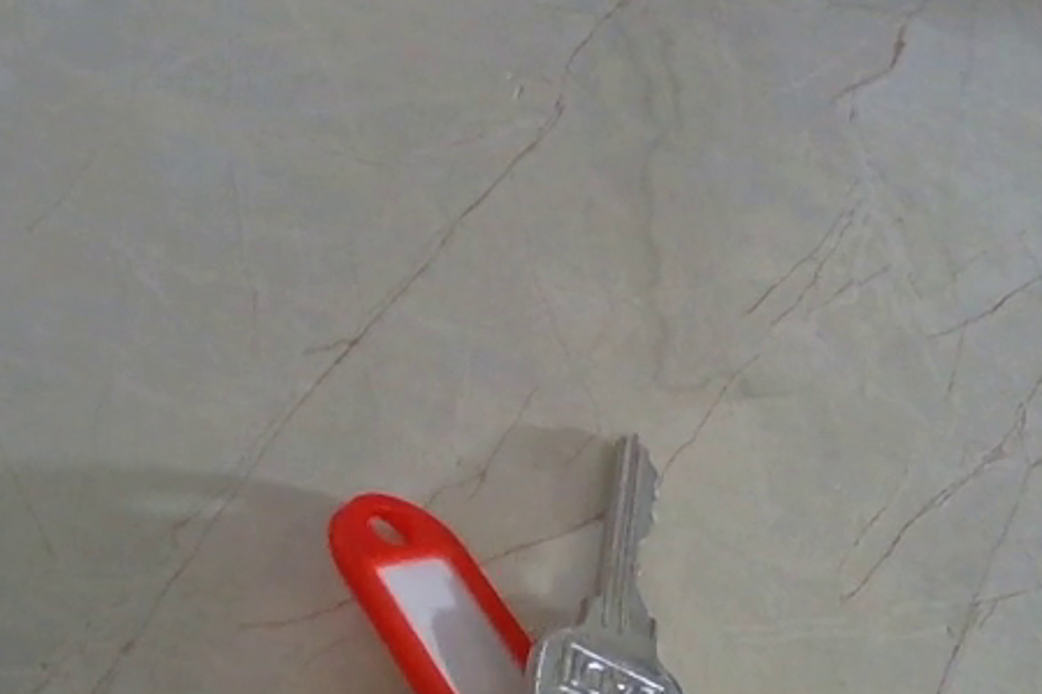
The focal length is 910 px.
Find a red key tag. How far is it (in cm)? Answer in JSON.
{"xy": [442, 618], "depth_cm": 11.8}
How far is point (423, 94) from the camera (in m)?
0.162
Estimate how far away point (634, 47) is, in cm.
17.3
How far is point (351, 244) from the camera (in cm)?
14.7
